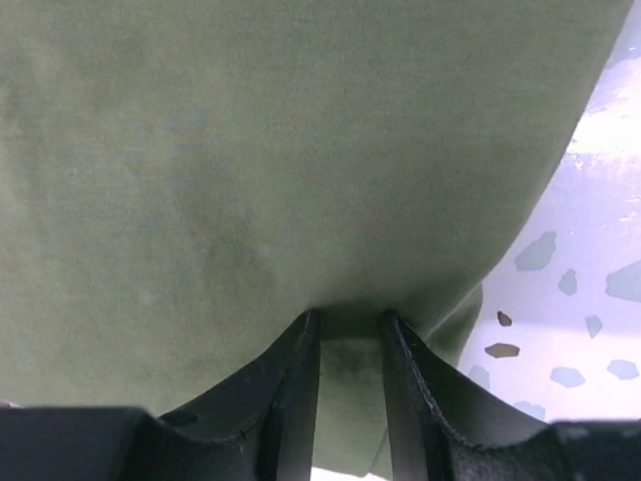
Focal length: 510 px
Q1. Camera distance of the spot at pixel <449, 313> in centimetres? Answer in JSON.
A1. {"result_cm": 14.6}

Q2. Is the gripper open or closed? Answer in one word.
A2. Open

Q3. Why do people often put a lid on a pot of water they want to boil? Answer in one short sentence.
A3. The lid traps heat, so the water boils sooner.

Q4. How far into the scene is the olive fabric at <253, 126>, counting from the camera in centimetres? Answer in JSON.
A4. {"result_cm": 13.0}

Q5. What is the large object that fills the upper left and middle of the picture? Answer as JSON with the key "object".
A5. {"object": "olive green fabric"}

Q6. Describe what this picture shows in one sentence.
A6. A dark two-fingered gripper is over a piece of olive green fabric lying on a pale surface with a pattern of grey and brown patches.

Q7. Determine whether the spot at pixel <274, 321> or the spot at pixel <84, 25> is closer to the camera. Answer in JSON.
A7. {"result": "spot at pixel <84, 25>"}

